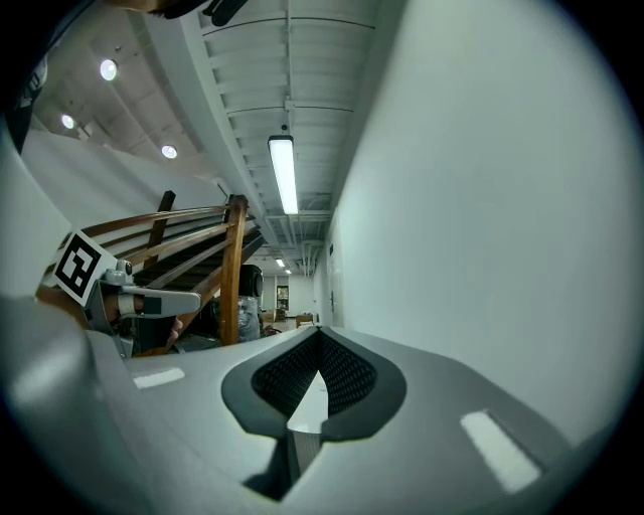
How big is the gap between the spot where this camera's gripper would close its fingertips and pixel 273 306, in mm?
4426

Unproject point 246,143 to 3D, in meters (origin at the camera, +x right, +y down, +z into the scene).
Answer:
(-0.752, -1.126, 1.261)

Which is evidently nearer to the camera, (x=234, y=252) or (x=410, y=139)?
(x=410, y=139)

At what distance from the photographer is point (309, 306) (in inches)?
163.21

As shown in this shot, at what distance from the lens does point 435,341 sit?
0.370m

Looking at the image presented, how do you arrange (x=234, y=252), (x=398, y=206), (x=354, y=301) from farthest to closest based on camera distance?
(x=234, y=252), (x=354, y=301), (x=398, y=206)

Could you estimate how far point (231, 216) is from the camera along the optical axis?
1.656 metres

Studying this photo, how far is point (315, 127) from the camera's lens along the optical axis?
3.841ft

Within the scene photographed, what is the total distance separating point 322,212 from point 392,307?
1.831 meters

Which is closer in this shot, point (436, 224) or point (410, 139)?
point (436, 224)

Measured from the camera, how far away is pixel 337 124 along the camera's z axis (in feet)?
3.735

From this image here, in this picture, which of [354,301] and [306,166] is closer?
[354,301]

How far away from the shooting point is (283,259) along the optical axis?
3819 millimetres

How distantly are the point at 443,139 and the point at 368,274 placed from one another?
2.563 feet

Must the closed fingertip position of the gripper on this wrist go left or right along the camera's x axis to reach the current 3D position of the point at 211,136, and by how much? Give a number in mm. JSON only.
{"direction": "left", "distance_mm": 912}

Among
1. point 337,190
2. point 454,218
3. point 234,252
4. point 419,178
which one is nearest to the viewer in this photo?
point 454,218

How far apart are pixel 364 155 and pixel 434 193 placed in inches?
27.07

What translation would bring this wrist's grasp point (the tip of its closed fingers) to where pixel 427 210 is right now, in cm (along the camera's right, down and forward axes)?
(36.0, -19.3, 32.2)

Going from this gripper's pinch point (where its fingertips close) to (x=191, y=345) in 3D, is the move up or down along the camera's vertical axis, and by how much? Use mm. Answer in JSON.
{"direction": "down", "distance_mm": 691}

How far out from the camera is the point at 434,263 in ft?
1.343

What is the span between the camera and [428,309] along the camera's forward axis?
42.2 centimetres

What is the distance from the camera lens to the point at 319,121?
43.80 inches

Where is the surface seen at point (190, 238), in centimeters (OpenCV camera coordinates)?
(-94.0, -10.5, 90.8)

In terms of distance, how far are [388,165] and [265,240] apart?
2.967 metres

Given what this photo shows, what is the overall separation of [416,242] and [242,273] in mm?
2980

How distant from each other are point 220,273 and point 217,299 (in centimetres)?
54.7

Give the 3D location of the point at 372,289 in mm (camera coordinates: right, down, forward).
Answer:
(317, 214, 865)
